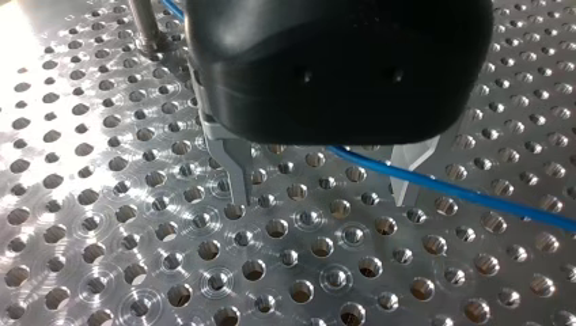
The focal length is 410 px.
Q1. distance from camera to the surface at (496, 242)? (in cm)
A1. 16.7 cm.

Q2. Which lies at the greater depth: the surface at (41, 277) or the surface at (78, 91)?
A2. The surface at (78, 91).

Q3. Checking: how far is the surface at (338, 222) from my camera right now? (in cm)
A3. 17.2 cm.

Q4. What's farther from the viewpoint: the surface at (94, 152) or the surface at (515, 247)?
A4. The surface at (94, 152).

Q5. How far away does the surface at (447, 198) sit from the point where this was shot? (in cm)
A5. 18.0 cm.

